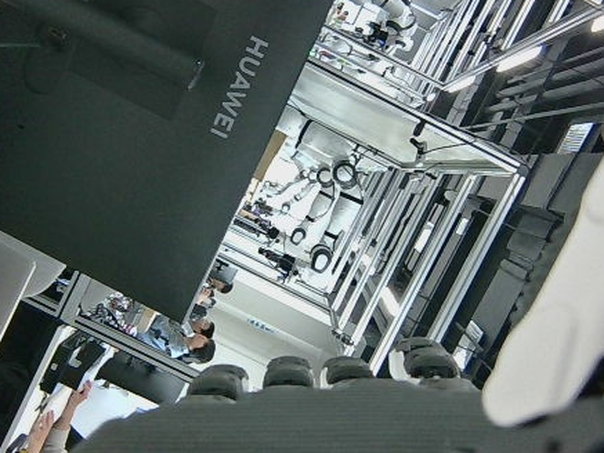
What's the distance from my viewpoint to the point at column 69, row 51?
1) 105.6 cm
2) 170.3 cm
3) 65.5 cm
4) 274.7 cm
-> 3
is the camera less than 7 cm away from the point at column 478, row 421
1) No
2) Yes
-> 1
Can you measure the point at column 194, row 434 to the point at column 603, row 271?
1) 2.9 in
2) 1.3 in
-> 1
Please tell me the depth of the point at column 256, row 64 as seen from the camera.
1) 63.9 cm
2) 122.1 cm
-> 1
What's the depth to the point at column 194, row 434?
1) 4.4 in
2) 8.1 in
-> 1
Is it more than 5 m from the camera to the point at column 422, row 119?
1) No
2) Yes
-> 1
